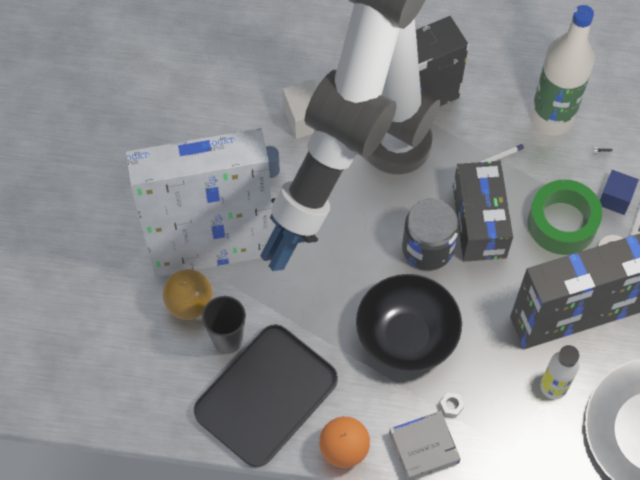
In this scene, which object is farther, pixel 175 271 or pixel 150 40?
pixel 150 40

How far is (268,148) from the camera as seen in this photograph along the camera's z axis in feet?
7.171

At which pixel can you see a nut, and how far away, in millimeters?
[452,398], 2049 millimeters

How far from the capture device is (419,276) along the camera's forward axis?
82.43 inches

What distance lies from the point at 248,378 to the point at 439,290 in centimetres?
32.8

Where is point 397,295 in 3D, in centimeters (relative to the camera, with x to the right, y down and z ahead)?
(12.3, 8.8, 211.4)

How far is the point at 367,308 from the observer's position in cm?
209.0

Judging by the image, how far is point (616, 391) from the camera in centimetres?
205.3

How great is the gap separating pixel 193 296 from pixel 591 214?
648 millimetres

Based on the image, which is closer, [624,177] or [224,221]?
[224,221]

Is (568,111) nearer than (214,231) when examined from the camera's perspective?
No

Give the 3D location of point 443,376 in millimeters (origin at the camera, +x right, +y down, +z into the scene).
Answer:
(192, 212, 2075)

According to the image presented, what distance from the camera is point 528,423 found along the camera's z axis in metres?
2.043

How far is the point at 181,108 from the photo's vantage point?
228.3 cm

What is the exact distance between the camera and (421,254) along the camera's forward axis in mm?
2099

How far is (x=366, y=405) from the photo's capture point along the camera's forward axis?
205.5cm

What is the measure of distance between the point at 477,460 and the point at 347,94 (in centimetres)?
61.8

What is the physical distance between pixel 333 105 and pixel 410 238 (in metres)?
0.384
